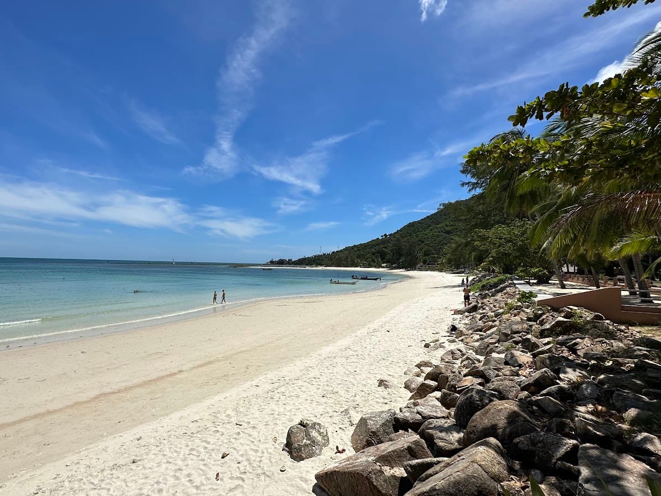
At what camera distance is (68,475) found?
411 centimetres

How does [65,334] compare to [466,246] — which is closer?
[65,334]

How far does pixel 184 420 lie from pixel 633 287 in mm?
22545

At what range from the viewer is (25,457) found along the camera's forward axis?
4.77m

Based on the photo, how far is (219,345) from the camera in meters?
12.0

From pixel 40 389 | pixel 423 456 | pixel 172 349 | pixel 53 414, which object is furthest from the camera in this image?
pixel 172 349

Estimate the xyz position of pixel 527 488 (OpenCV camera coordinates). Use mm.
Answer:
(1471, 1836, 2902)

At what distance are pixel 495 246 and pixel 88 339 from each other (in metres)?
26.7

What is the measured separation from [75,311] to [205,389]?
16.5 meters

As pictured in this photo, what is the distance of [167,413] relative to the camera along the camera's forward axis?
6287mm

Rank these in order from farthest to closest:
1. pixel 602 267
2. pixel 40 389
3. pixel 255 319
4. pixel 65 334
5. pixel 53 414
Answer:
pixel 602 267
pixel 255 319
pixel 65 334
pixel 40 389
pixel 53 414

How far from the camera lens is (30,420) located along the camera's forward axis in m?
5.99

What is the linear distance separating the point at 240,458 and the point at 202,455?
55 centimetres

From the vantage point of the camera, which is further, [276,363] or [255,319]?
[255,319]

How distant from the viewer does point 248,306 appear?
24518 mm

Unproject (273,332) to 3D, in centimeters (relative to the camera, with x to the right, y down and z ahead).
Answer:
(-248, 357, 1464)

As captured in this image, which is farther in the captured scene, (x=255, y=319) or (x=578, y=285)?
(x=578, y=285)

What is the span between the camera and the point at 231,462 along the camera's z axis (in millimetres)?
4279

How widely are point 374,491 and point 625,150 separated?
3497 mm

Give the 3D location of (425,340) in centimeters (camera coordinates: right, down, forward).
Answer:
(282, 286, 1128)

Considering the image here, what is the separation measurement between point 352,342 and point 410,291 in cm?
2617

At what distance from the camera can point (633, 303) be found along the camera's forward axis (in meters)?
12.2

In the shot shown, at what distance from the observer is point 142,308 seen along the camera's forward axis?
21576 millimetres
